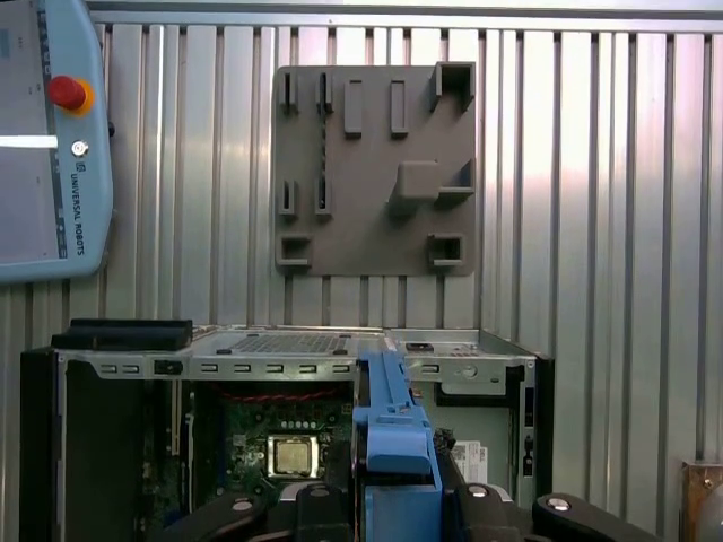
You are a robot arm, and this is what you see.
Question: How far back from the lens is the spot at <174, 364>? In centimetres, please.
Answer: 29.8

Question: What is the distance between the camera and the spot at <442, 86>? In centimetres, please.
Answer: 45.9

Question: i need the depth for the spot at <624, 506>
In centimetres, please.
Answer: 46.7

Question: What's the distance from my viewpoint to the spot at <629, 413>? In centimetres, please.
Answer: 46.7

Question: What's the spatial distance between the spot at <629, 413> and the spot at <174, 364>? In centimetres, please.
Answer: 45.1

Question: Camera-to-spot at <636, 224> range? In centimetres, please.
Answer: 46.8

Question: Let me know the depth of the spot at <659, 396>. In centimetres, please.
Answer: 46.7

